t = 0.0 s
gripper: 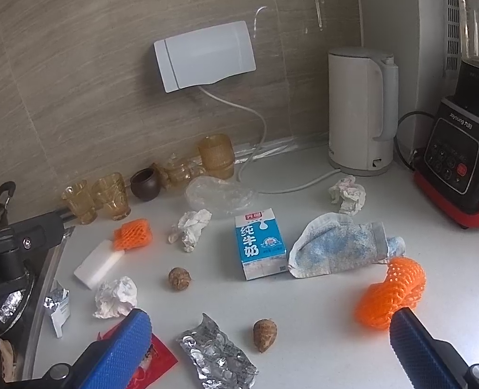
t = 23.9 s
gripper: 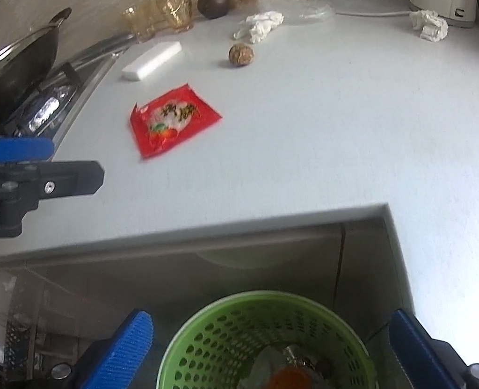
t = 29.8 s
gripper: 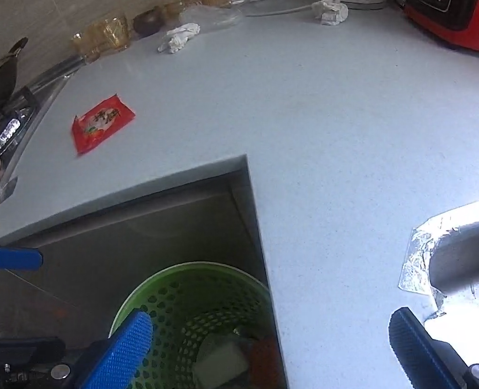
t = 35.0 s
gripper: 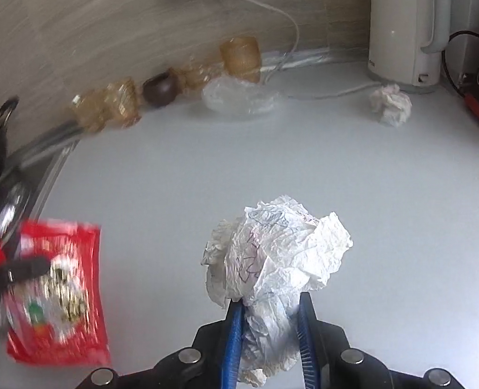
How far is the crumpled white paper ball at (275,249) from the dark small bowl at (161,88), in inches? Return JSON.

{"answer_in": 19.9}

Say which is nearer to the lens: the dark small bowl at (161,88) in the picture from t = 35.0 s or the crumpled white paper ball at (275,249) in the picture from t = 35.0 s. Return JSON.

{"answer": "crumpled white paper ball"}

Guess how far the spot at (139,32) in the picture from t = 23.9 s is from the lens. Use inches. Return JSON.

{"answer_in": 22.4}

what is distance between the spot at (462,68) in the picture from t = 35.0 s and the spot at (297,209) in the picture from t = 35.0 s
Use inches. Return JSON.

{"answer_in": 20.6}

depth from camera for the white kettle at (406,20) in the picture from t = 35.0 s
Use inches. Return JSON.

{"answer_in": 13.7}

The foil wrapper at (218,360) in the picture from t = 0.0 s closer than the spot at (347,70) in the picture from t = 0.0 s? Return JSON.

{"answer": true}

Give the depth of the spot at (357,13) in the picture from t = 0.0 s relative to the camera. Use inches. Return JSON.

{"answer_in": 21.4}

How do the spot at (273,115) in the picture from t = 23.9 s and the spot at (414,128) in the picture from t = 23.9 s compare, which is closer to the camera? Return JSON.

{"answer": "spot at (414,128) in the picture from t = 23.9 s"}

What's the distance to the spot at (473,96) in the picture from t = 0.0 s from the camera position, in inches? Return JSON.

{"answer_in": 12.9}

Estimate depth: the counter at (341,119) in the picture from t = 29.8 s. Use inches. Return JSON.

{"answer_in": 10.5}

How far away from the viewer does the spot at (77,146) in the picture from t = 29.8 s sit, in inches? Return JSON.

{"answer_in": 14.1}

